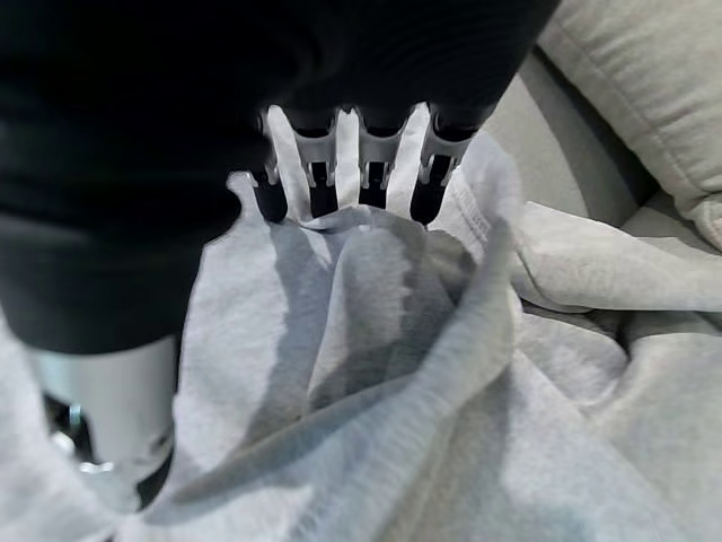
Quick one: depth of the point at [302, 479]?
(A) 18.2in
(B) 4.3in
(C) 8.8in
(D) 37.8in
B
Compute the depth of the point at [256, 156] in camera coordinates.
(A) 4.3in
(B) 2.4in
B
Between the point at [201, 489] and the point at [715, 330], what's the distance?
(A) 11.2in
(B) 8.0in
B
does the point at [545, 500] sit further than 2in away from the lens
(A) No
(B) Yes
B
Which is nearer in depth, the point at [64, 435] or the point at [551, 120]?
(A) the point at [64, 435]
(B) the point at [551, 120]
A
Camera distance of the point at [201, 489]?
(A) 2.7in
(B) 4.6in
B
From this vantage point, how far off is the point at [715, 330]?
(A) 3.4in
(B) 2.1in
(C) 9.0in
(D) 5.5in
D
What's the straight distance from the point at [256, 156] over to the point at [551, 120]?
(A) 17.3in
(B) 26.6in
A
